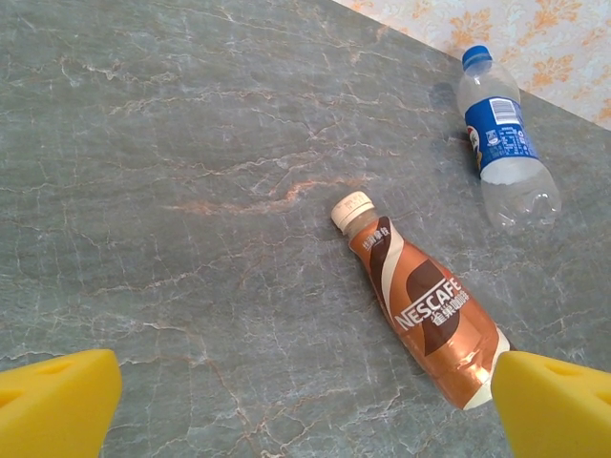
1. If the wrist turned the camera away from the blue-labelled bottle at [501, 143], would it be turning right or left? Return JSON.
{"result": "left"}
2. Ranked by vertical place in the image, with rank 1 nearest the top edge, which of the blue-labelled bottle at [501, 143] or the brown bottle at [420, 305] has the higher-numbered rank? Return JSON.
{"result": "the brown bottle"}
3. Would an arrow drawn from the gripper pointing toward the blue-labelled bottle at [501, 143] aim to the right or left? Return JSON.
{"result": "right"}
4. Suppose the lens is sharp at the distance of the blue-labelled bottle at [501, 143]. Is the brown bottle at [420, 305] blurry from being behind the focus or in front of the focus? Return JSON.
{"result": "in front of the focus"}
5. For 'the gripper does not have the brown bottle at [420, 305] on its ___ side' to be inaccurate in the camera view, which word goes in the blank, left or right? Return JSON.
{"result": "right"}
